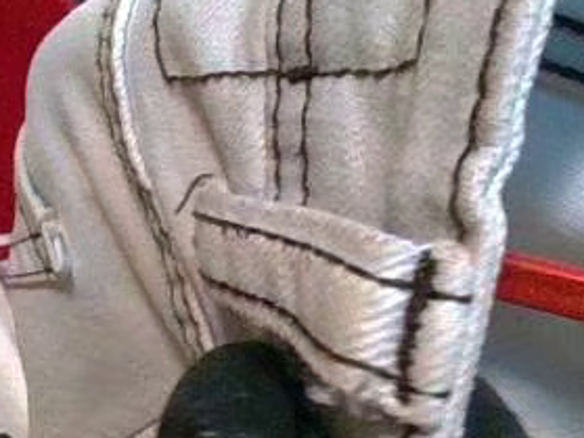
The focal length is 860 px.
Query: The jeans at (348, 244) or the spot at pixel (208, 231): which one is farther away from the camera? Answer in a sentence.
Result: Given the jeans at (348, 244) and the spot at pixel (208, 231), the farther one from the lens is the spot at pixel (208, 231).
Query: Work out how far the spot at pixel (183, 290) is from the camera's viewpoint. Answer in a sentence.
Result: Relative to the camera, the spot at pixel (183, 290) sits at a depth of 113 mm.
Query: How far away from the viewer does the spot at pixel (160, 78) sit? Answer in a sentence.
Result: The photo places the spot at pixel (160, 78) at a depth of 111 mm.
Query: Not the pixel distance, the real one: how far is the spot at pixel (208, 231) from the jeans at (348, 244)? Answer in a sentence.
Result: Going straight from the spot at pixel (208, 231) to the jeans at (348, 244) covers 28 mm.
